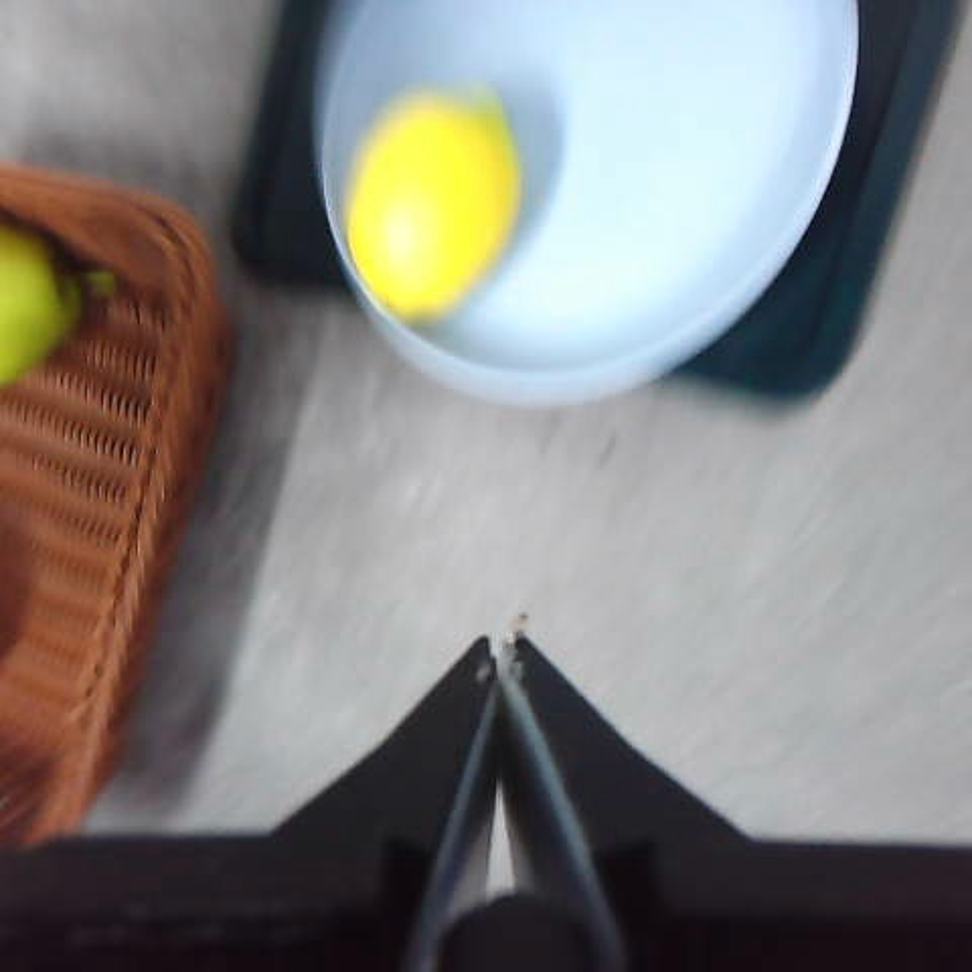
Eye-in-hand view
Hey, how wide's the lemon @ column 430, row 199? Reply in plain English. The breadth of the lemon @ column 430, row 199 is about 2.4 inches.
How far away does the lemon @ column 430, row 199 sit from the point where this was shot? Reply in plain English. The photo places the lemon @ column 430, row 199 at a depth of 12.3 inches.
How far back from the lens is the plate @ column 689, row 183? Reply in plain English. The distance from the camera to the plate @ column 689, row 183 is 12.8 inches.
